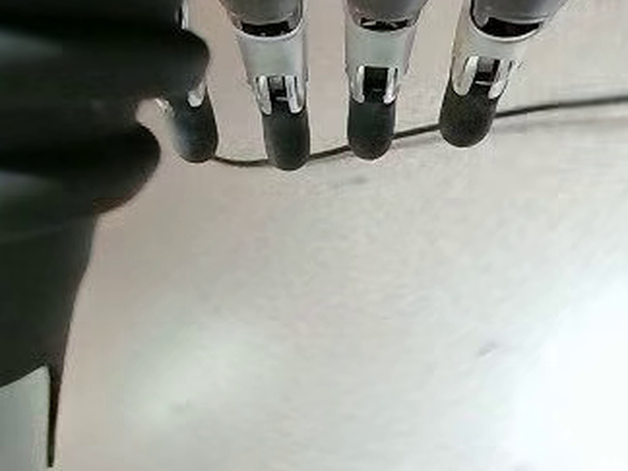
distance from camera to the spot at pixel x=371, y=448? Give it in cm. around 50.0cm
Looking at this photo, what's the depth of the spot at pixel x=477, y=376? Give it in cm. around 47.8cm
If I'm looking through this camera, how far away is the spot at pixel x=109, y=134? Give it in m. around 0.065m
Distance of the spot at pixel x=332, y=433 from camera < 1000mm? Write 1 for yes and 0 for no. 1
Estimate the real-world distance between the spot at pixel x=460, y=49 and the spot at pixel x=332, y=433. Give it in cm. around 41.9cm
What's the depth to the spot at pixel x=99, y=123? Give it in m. around 0.062m
